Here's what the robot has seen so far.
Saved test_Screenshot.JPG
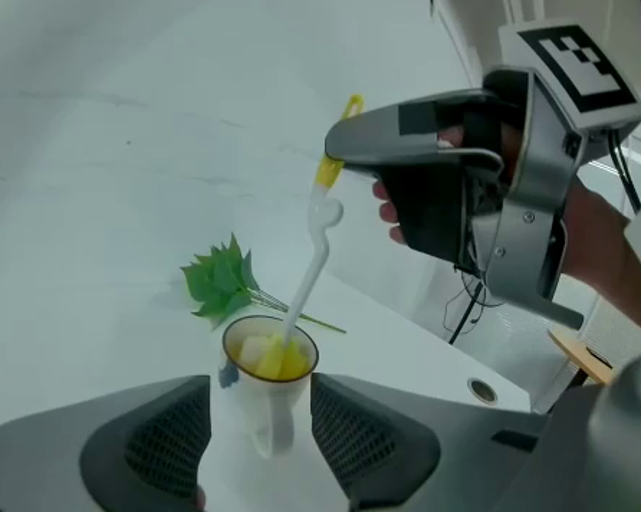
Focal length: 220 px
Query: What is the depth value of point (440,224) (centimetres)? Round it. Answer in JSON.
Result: {"answer_cm": 14}
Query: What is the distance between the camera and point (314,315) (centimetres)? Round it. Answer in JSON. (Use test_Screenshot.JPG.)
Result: {"answer_cm": 44}
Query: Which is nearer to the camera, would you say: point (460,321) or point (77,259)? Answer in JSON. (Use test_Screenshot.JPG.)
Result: {"answer": "point (77,259)"}
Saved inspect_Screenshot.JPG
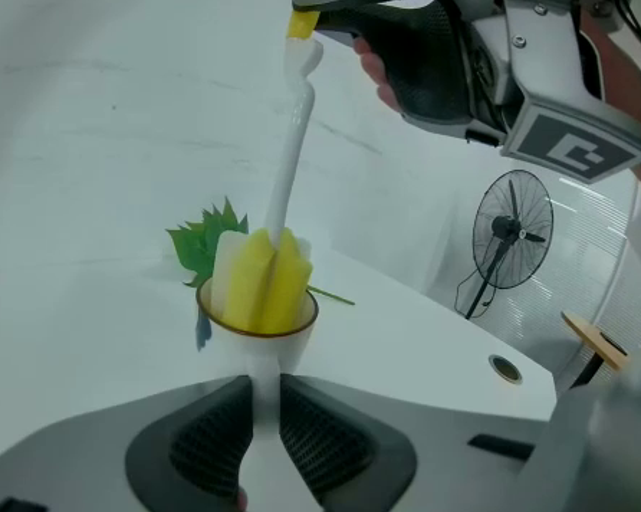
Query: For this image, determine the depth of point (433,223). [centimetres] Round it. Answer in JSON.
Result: {"answer_cm": 132}
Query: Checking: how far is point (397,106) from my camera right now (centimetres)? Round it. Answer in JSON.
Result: {"answer_cm": 12}
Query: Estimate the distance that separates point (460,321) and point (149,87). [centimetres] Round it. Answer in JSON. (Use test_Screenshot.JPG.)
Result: {"answer_cm": 232}
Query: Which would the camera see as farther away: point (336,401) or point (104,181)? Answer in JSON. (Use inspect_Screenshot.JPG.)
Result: {"answer": "point (104,181)"}
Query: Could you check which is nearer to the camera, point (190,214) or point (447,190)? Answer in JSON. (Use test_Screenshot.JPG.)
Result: {"answer": "point (447,190)"}
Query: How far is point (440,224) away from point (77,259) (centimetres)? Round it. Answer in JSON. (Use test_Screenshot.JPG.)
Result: {"answer_cm": 48}
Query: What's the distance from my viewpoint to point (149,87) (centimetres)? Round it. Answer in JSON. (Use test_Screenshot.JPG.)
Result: {"answer_cm": 23}
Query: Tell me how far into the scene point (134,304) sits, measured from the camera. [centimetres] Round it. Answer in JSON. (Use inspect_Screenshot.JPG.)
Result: {"answer_cm": 22}
